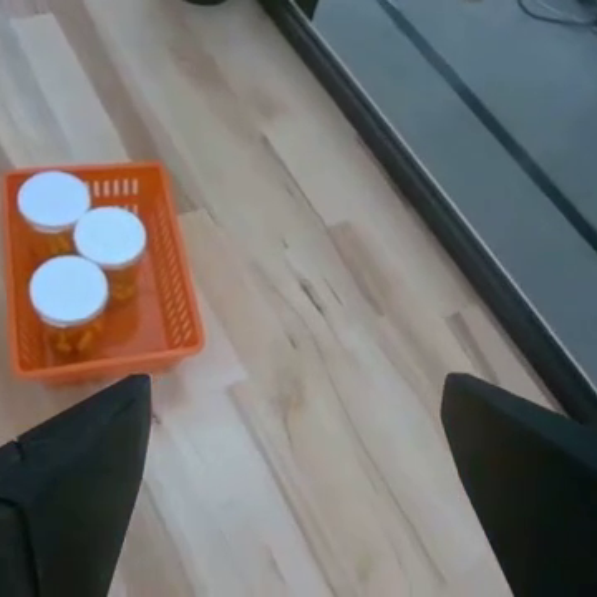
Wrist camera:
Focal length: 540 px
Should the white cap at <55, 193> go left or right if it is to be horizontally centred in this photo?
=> Right
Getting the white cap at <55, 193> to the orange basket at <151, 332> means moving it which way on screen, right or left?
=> Right
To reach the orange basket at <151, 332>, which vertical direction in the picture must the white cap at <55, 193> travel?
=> Down
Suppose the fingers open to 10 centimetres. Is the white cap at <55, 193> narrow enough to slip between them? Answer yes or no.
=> Yes
